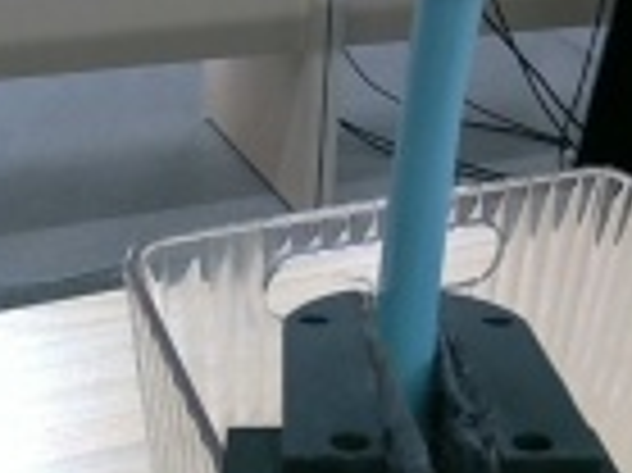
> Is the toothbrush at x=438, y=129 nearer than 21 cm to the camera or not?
yes
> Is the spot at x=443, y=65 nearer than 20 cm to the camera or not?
yes
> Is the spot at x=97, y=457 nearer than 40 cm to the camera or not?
yes
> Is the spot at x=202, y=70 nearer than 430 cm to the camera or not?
yes
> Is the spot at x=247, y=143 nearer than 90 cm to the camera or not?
no
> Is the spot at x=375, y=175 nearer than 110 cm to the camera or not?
no
